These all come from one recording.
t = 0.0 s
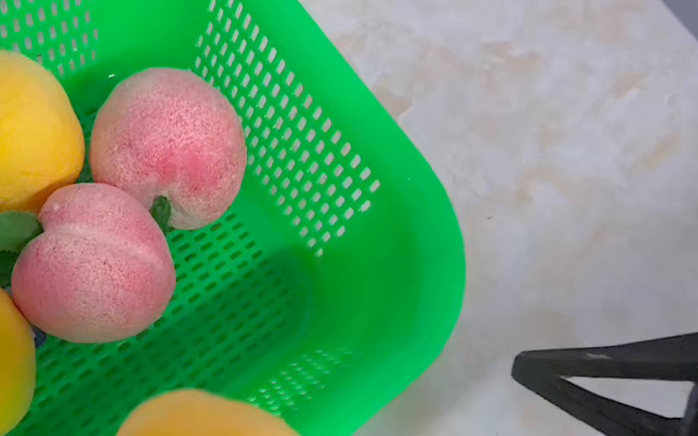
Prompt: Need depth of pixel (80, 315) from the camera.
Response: 20.9 cm

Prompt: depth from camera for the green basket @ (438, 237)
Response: 26.8 cm

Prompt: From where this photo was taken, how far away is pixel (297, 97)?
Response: 28.7 cm

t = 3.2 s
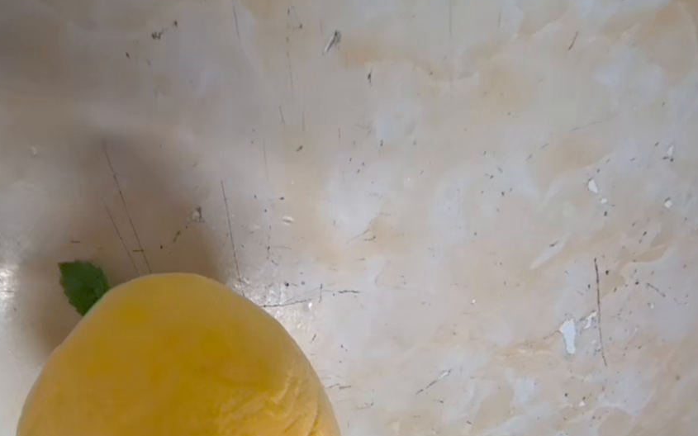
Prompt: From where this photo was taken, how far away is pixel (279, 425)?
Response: 10.8 cm

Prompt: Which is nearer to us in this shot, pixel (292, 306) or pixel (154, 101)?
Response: pixel (154, 101)

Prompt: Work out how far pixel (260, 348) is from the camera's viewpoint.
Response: 11.5 cm

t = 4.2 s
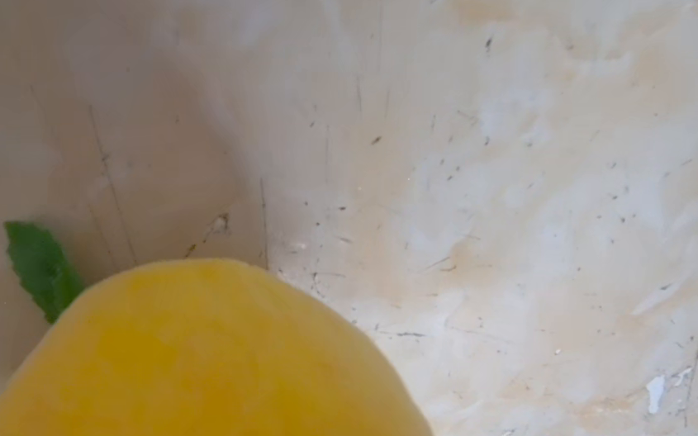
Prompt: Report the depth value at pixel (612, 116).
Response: 15.3 cm

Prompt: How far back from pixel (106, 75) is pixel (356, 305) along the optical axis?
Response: 5.0 cm

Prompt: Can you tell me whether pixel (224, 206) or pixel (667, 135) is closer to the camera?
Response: pixel (224, 206)

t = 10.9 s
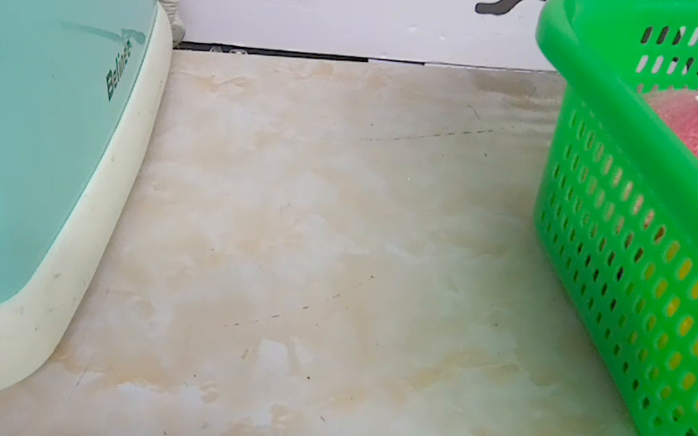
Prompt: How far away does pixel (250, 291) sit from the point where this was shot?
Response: 23.8 cm

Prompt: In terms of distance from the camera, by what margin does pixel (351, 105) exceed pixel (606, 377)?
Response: 12.0 cm

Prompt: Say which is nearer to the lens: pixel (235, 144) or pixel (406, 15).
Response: pixel (235, 144)

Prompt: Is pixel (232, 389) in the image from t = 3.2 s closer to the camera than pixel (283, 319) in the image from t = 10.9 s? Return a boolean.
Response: true

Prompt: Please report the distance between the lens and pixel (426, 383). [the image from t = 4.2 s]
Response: 16.2 cm

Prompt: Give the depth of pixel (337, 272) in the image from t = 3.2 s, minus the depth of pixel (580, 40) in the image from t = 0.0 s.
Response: -30.2 cm

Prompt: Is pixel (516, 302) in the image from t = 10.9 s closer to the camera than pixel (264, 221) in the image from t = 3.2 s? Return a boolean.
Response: false

